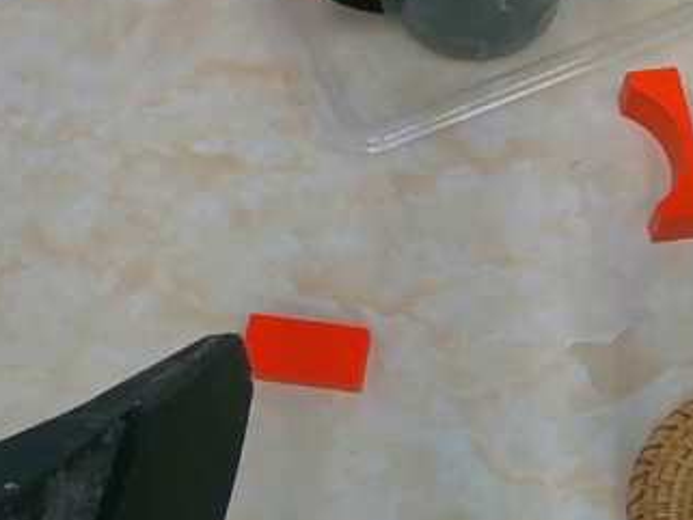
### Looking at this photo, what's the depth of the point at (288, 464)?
Roughly 38.7 cm

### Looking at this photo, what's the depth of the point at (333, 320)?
Roughly 40.8 cm

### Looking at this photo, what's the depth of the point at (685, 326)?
Roughly 38.5 cm

